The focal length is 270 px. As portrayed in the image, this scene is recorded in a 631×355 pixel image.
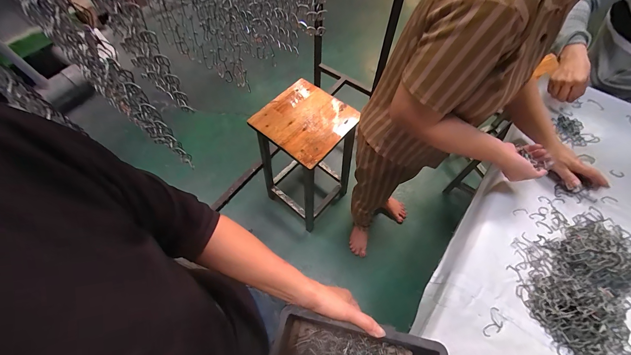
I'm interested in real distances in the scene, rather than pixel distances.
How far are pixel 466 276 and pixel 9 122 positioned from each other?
2.129 feet

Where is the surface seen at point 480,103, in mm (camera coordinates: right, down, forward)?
(300, -134, 487)

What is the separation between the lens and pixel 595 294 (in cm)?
47.7

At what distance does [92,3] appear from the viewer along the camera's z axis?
1.835ft

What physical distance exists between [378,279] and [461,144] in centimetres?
92.4

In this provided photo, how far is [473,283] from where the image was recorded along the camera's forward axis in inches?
20.65

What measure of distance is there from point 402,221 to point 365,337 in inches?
39.30

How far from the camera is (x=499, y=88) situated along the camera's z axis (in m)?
0.460

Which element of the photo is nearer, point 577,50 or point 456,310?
point 456,310

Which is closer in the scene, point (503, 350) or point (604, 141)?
point (503, 350)

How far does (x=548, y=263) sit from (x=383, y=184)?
0.441 m

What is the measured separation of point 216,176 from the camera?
1.553 m

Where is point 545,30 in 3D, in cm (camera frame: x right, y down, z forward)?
(39.3, -25.0, 45.6)

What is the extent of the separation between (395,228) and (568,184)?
80.9cm

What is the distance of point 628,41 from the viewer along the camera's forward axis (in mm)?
766

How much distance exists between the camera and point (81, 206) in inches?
6.88

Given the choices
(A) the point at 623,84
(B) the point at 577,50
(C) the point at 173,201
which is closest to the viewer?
(C) the point at 173,201

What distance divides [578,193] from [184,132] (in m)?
1.636

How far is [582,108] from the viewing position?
2.483 feet

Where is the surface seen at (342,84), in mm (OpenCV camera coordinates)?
(148, -508, 1462)

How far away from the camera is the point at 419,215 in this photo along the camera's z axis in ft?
4.643

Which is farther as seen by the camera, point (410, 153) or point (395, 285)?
point (395, 285)

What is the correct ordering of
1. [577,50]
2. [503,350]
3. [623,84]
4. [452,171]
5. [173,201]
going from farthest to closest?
[452,171], [623,84], [577,50], [503,350], [173,201]
